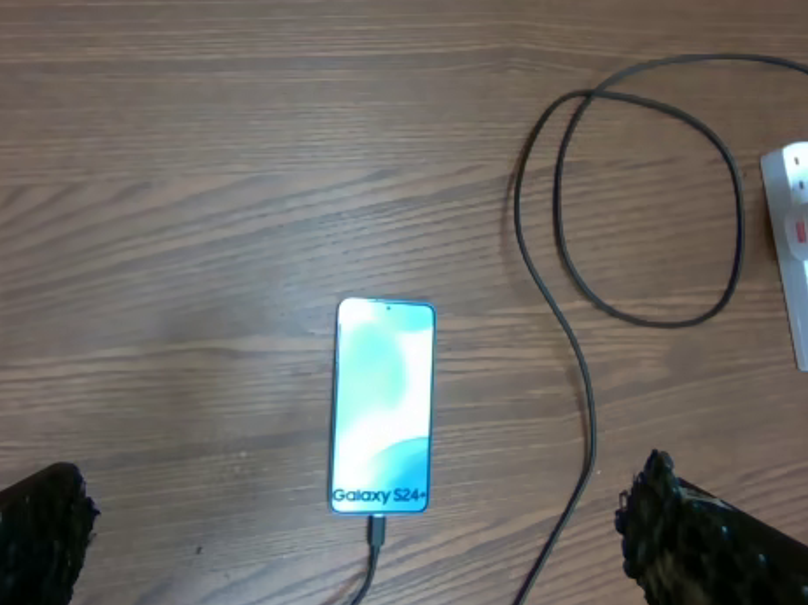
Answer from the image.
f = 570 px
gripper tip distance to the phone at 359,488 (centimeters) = 34
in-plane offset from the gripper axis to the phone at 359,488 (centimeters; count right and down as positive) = [-1, 24]
